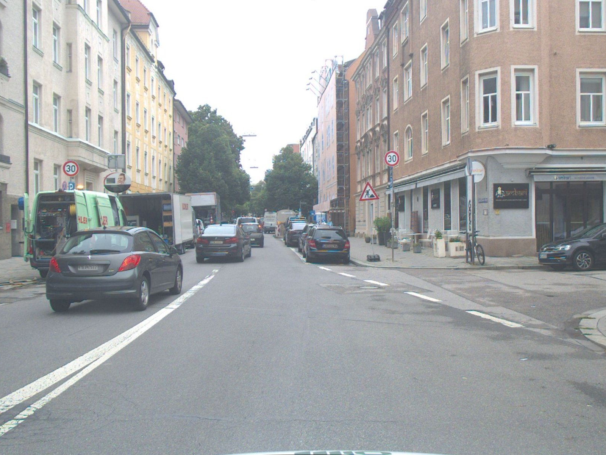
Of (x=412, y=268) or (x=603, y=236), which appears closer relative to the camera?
(x=603, y=236)

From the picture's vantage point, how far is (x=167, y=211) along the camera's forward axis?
95.9 ft

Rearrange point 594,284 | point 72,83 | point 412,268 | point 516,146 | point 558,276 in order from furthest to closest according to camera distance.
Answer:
point 72,83 → point 516,146 → point 412,268 → point 558,276 → point 594,284

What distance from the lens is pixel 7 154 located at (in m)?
26.2

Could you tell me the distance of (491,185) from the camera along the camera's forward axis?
76.0 ft

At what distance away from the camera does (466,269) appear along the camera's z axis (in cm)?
1977

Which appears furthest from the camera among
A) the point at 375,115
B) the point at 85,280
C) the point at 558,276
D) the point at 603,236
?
the point at 375,115

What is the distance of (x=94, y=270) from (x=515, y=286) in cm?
947

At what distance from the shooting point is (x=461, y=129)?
2477 centimetres

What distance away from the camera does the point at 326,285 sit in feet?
50.1

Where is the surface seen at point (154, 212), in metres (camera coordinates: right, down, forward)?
(-8.26, -0.81, 34.11)

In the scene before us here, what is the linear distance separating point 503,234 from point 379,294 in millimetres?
11758

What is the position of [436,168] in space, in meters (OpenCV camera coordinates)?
(6.49, -2.72, 29.68)

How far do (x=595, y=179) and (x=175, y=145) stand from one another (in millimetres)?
59945

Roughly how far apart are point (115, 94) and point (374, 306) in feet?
130

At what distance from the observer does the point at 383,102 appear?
142ft

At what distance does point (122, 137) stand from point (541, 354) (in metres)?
44.3

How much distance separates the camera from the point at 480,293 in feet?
43.4

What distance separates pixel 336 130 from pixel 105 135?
25.9 metres

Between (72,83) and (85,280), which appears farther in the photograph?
(72,83)

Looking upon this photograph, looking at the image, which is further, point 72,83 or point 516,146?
point 72,83

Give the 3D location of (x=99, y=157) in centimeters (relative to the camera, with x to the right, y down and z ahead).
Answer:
(-1278, -417, 3862)

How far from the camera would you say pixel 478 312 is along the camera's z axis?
1072 cm
